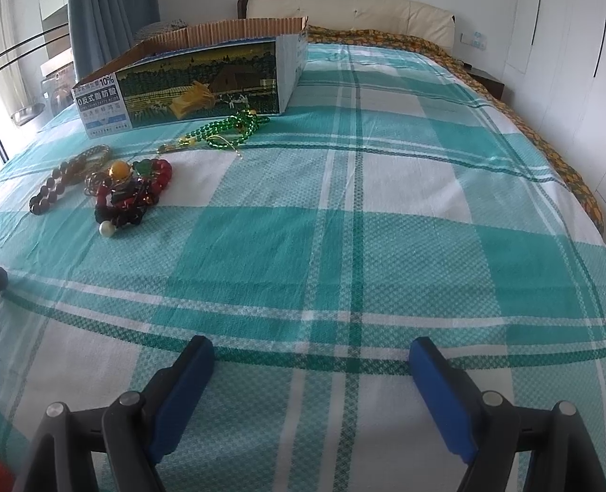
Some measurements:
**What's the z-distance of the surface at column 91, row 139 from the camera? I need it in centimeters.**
29.5 centimeters

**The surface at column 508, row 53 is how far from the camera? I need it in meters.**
1.706 meters

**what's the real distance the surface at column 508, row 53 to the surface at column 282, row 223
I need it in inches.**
118.6 inches

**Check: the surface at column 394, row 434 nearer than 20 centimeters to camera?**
Yes

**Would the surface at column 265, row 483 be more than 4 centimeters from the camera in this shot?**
Yes

